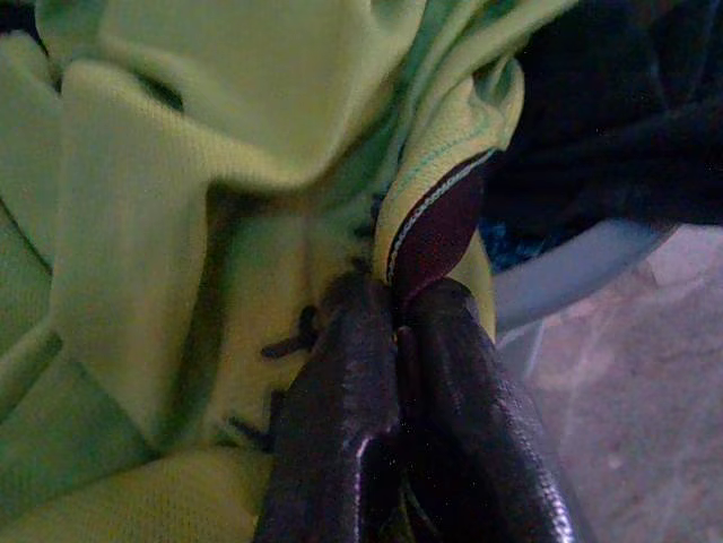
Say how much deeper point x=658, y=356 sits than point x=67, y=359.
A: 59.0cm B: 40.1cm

A

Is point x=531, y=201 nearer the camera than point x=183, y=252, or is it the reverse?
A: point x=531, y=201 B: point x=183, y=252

B

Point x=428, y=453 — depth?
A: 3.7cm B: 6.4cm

B

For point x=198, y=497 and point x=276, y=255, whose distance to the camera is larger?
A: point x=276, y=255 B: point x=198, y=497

A

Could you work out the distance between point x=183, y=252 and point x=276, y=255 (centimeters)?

2.1cm.

